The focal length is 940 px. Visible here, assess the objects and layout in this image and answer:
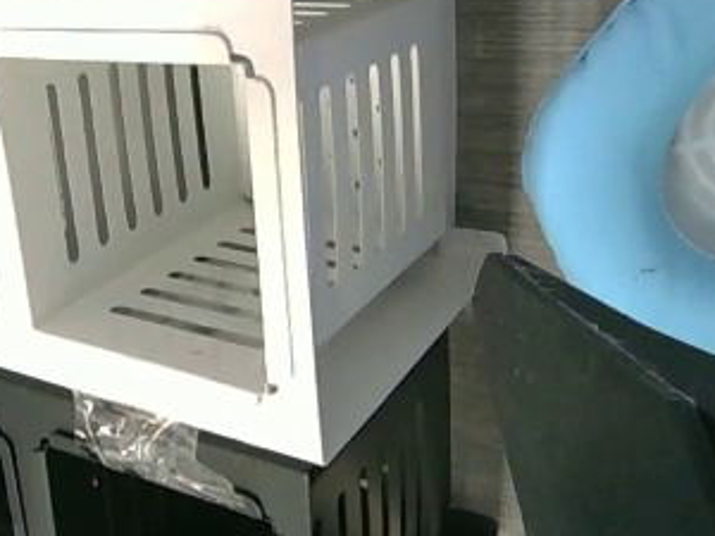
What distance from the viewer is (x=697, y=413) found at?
0.089m

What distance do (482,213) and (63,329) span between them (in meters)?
0.145

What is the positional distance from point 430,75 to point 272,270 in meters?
0.099

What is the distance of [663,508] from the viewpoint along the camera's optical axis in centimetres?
9.5

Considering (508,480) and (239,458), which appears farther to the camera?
(508,480)

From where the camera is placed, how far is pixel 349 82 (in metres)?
0.227

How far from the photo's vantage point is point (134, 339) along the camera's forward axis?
9.39 inches

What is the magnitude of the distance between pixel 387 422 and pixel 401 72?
0.327 feet

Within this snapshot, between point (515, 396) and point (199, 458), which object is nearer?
point (515, 396)

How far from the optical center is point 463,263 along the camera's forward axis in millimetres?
313

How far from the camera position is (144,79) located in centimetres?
27.1

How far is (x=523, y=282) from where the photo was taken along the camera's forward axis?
134mm

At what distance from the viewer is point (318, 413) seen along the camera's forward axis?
21.1 cm

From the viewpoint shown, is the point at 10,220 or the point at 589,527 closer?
the point at 589,527

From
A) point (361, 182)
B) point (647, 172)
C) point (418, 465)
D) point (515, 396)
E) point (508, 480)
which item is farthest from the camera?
point (508, 480)

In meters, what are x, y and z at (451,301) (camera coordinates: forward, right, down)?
(0.289, 0.027, 0.009)

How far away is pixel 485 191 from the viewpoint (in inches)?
12.38

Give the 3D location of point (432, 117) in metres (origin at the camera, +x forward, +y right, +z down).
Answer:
(0.277, 0.022, -0.044)

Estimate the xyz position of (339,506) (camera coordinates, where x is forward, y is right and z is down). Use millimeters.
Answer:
(251, -5, 61)

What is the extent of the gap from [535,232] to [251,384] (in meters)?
0.130

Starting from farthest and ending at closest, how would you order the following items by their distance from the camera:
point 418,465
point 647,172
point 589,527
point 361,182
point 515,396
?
point 418,465
point 361,182
point 647,172
point 515,396
point 589,527

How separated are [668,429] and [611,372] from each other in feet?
0.041

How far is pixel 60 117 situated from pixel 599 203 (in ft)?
0.450
